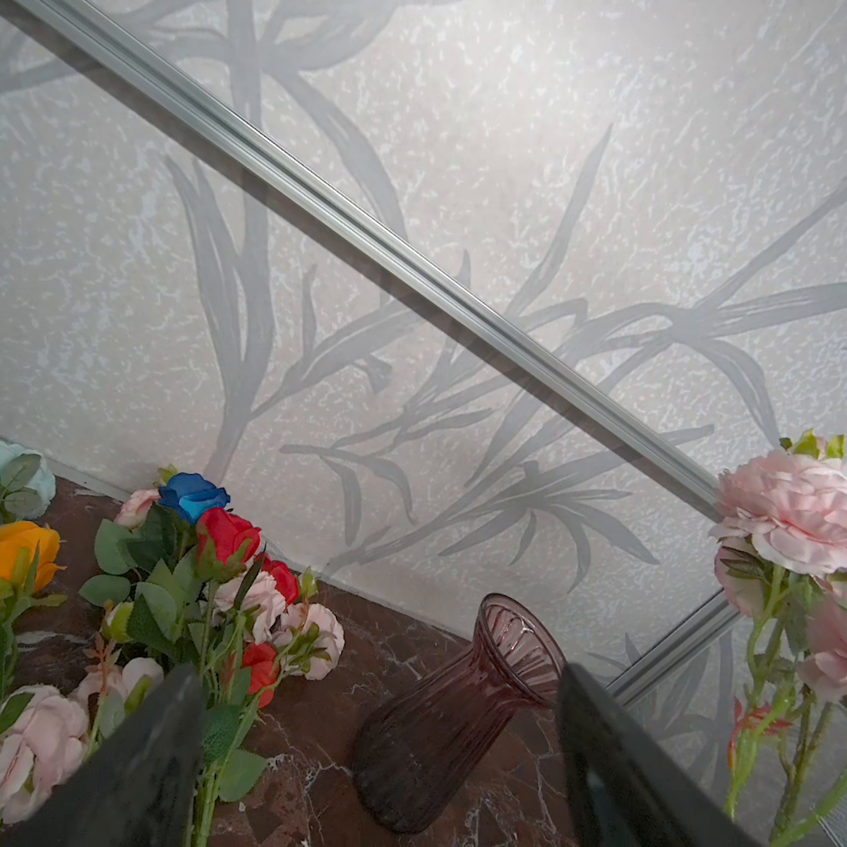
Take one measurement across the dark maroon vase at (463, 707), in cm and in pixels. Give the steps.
Real size ≈ 22.7 cm
Edges: (366, 807), (543, 626)
Apparent size = √((543 - 366)² + (807 - 626)²) = 253 px
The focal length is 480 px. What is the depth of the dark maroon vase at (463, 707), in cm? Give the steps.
Distance from the camera = focal length × real size / apparent size = 480 × 22.7 / 253 = 43.1 cm
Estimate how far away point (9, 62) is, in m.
0.390
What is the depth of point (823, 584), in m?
0.238
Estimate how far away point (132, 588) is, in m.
0.438
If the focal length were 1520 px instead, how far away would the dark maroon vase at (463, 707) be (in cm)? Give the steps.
Distance from the camera = focal length × real size / apparent size = 1520 × 22.7 / 253 = 136.4 cm
